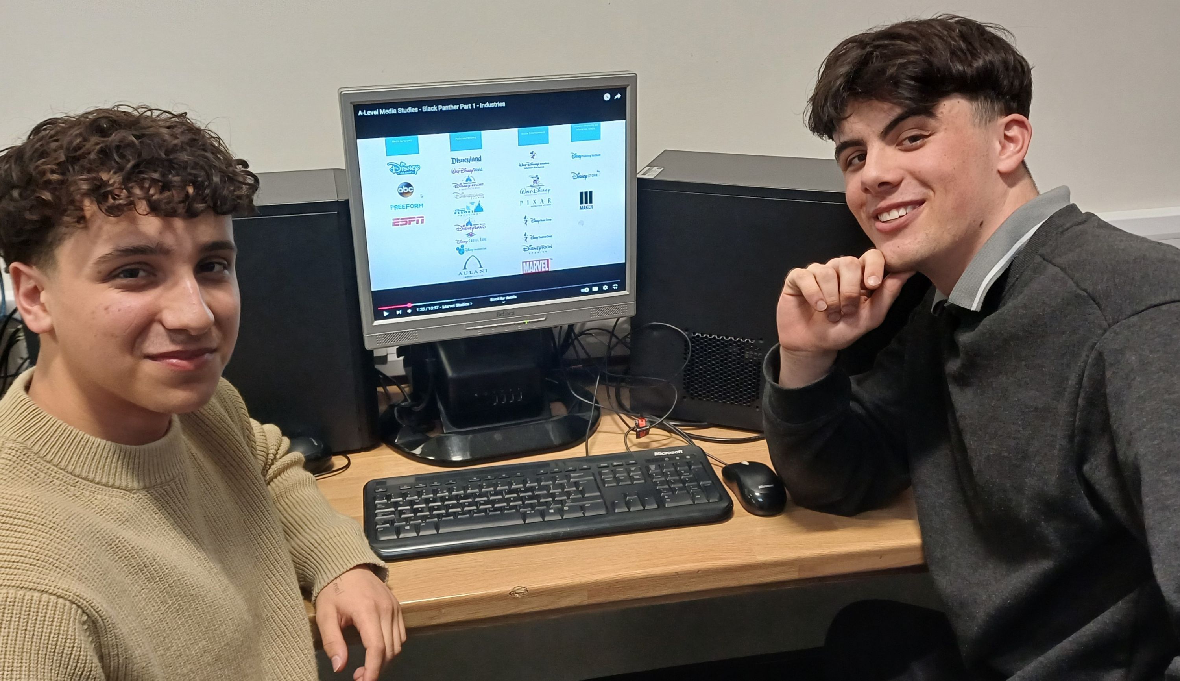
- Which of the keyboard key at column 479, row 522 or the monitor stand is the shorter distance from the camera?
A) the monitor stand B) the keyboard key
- B
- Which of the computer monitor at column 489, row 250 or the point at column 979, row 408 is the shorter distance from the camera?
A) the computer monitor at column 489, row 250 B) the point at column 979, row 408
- B
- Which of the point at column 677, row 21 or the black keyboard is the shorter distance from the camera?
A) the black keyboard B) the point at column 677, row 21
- A
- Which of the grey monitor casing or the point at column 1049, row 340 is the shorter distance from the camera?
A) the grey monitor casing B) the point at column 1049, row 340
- B
